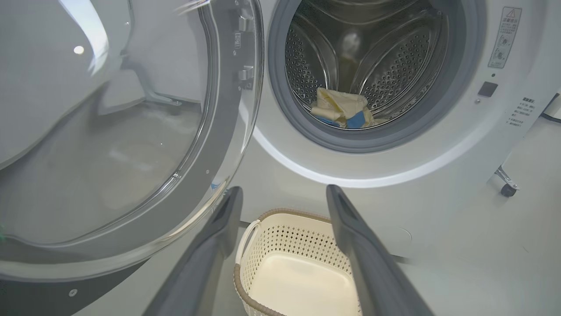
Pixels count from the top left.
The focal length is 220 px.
Operator: Range to the basket @ <289, 237> (centimeters)?
Robot: 48.9 cm
Operator: Range to pixel <300, 178> (centimeters)?
Robot: 43.3 cm
Operator: Range to pixel <442, 138> (centimeters)?
Robot: 35.1 cm
Operator: Range to pixel <358, 76> (centimeters)?
Robot: 59.8 cm
Operator: Range to pixel <494, 265> (centimeters)?
Robot: 55.7 cm
Operator: Range to pixel <376, 92> (centimeters)?
Robot: 62.0 cm
Operator: Who is nearer to the camera, pixel <243, 295> or pixel <425, 202>?
Robot: pixel <243, 295>
